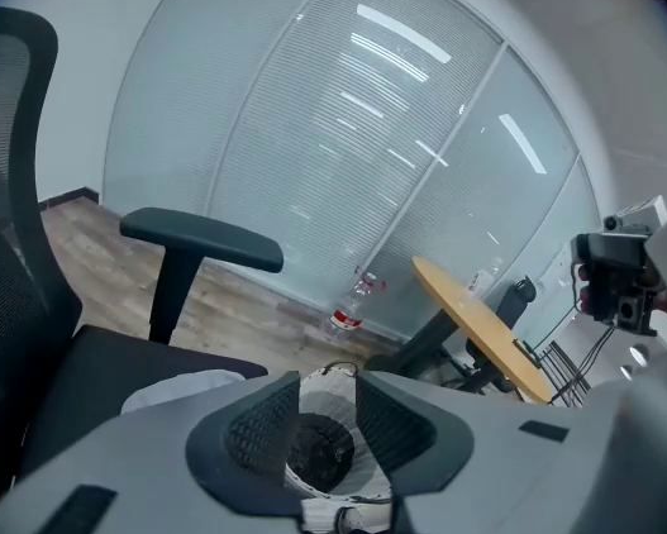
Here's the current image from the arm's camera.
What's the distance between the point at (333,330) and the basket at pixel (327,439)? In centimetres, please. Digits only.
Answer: 64.8
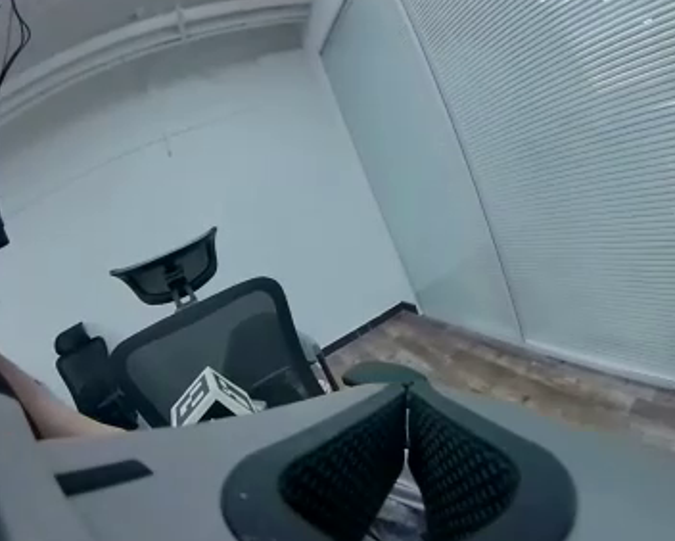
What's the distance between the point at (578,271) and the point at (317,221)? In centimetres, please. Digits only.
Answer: 191.7
